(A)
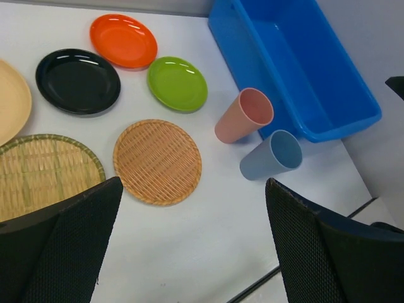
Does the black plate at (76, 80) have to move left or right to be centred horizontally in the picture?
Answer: right
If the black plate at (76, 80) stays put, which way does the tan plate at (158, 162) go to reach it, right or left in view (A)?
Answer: left
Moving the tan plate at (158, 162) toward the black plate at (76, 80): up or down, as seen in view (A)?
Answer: up
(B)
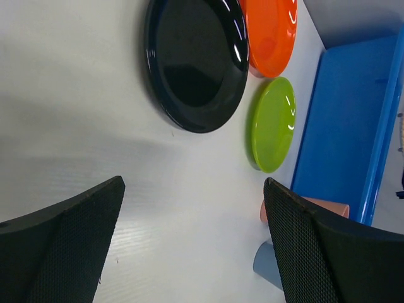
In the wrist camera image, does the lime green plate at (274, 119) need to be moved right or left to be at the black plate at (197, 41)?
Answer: left
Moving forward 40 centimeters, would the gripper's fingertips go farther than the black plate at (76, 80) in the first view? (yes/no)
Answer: yes
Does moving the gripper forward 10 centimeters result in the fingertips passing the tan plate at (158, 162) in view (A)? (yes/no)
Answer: no
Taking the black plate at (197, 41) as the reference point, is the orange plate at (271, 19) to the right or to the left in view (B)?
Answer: right
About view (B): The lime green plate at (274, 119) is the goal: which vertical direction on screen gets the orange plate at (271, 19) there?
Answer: down
